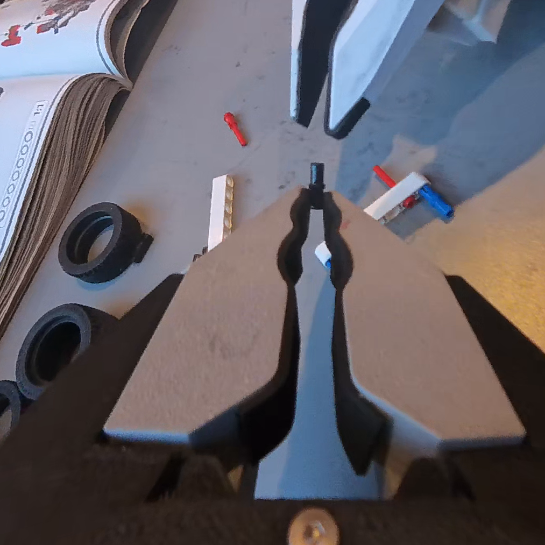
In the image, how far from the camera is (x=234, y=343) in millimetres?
82

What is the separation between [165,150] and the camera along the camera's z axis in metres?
0.259

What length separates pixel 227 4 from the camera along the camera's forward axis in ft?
0.956

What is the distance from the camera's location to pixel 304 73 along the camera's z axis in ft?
0.460

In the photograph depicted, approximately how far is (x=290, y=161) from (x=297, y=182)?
0.014 metres

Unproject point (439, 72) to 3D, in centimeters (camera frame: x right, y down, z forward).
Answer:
(8.0, -9.6, 19.2)

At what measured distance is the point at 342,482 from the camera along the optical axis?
0.151m

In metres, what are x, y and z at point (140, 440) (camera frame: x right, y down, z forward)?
(-0.019, 0.024, 0.069)

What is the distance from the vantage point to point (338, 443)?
0.156 meters

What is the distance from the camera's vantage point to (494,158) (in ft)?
0.541

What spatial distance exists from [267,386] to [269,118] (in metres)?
0.188

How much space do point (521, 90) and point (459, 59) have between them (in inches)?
1.38

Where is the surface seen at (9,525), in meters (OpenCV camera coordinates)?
(-0.032, 0.031, 0.061)

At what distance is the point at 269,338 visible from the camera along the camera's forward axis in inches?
3.23

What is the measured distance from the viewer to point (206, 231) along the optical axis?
221 mm
